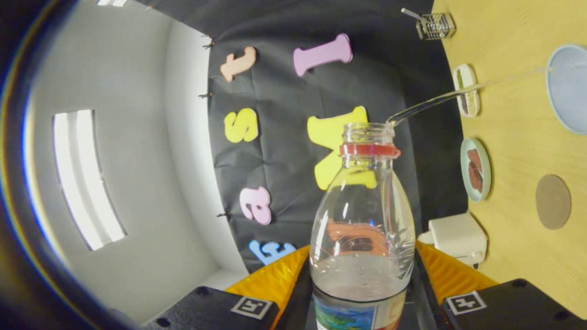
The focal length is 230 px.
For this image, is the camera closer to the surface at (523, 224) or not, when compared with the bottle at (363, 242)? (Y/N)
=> N.
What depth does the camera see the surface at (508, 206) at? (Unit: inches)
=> Roughly 11.7 in.
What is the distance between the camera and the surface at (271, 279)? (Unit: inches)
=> About 4.0 in.
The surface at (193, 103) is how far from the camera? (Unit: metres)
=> It's roughly 1.421 m from the lens.
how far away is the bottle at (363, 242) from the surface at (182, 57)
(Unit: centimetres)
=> Best guess: 185.8 cm.
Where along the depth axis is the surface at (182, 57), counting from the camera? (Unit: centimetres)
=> Roughly 140.4 cm.
